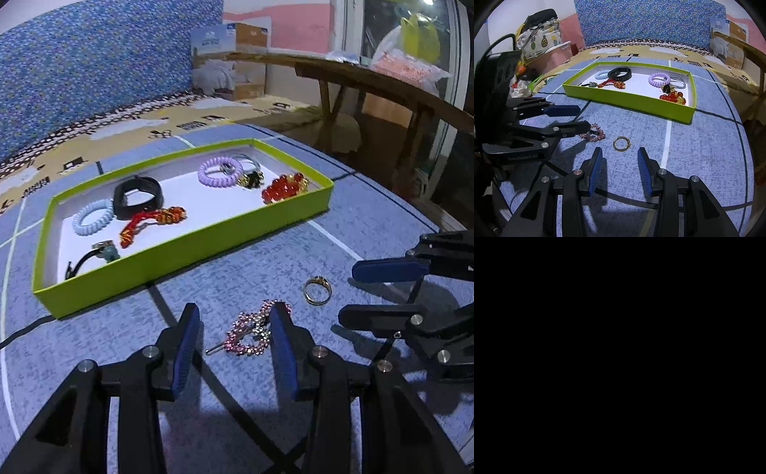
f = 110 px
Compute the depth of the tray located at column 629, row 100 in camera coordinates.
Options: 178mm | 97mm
178mm
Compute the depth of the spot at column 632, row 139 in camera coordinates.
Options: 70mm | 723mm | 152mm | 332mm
152mm
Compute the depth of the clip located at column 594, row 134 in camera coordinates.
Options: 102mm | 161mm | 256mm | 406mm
161mm
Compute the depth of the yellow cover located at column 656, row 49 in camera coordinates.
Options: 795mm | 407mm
795mm
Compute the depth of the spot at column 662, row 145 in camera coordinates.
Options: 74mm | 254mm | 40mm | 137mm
137mm
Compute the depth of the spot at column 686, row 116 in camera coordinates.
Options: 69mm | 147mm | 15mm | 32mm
147mm
